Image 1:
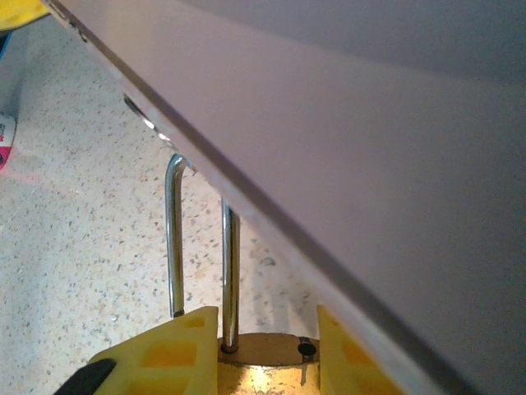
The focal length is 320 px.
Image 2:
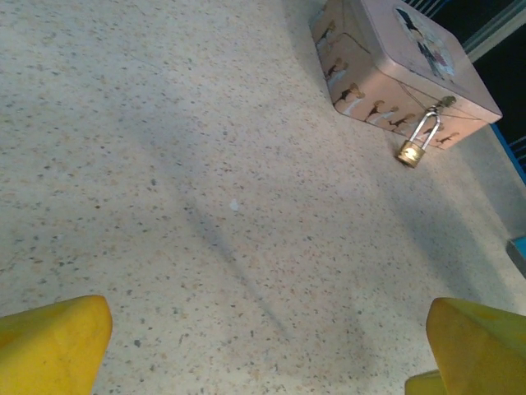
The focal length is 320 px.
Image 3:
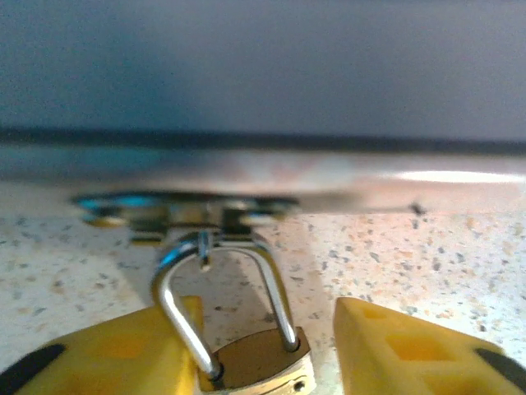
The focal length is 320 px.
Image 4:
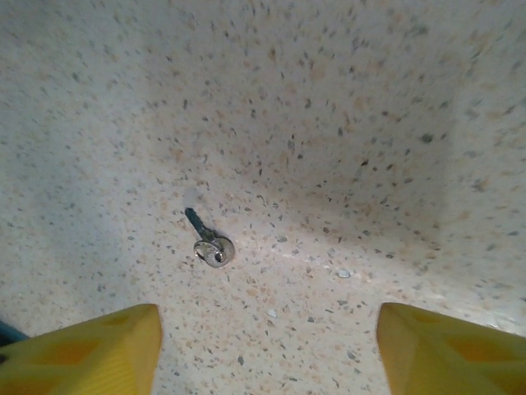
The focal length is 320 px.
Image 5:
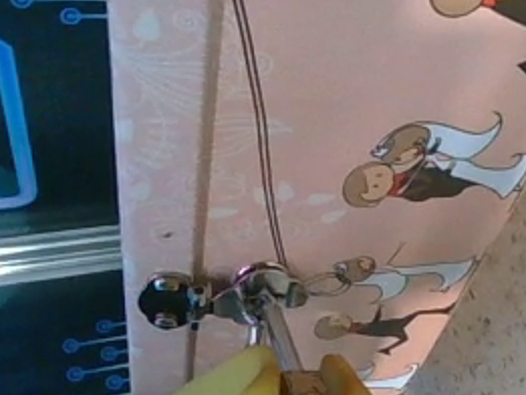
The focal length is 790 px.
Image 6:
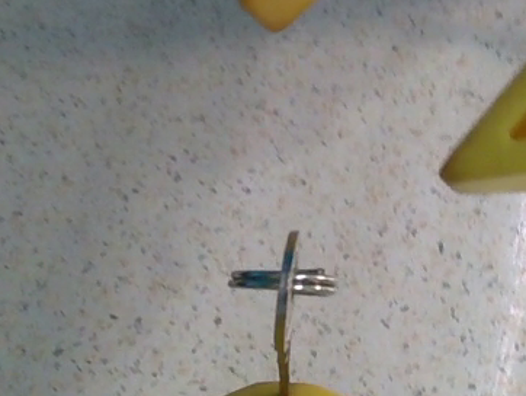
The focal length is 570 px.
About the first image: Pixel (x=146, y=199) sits 18.1 cm from the camera.
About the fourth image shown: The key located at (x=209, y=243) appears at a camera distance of 15.3 cm.
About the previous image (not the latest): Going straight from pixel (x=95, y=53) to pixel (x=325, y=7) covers 67.6 cm.
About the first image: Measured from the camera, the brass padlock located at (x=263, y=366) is 7.4 cm away.
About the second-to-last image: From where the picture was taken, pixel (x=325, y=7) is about 13.5 cm away.
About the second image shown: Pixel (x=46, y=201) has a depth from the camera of 18.8 cm.
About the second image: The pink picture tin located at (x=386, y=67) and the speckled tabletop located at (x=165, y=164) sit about 25.2 cm from each other.
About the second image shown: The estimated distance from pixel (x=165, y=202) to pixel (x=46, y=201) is 7.1 cm.
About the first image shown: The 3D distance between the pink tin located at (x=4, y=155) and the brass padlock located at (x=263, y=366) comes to 38.1 cm.
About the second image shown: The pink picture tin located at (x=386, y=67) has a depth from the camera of 33.6 cm.
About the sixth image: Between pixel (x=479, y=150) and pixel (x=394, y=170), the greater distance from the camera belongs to pixel (x=394, y=170).
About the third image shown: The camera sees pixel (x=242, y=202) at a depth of 4.8 cm.
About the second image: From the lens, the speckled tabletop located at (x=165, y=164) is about 23.9 cm away.
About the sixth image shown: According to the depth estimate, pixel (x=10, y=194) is 27.5 cm from the camera.
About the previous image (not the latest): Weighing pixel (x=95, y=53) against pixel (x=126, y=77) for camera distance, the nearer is pixel (x=126, y=77).
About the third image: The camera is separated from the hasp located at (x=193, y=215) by 5.2 cm.
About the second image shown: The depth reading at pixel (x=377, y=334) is 26.7 cm.
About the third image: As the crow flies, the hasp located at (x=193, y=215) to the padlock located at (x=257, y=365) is 5.2 cm.
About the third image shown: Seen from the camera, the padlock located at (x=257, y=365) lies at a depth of 8.3 cm.
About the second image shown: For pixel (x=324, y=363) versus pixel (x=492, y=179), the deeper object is pixel (x=492, y=179).
